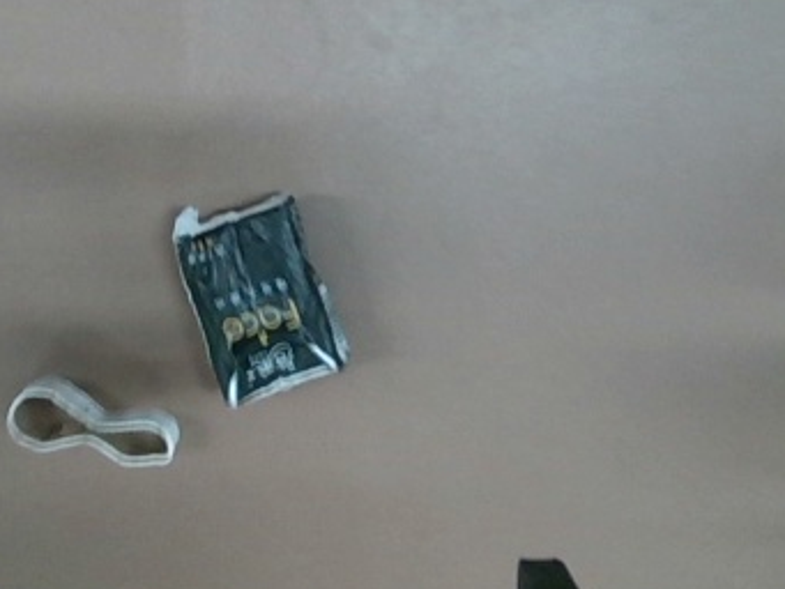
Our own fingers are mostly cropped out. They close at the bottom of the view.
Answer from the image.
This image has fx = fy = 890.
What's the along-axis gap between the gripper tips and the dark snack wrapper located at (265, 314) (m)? 0.182
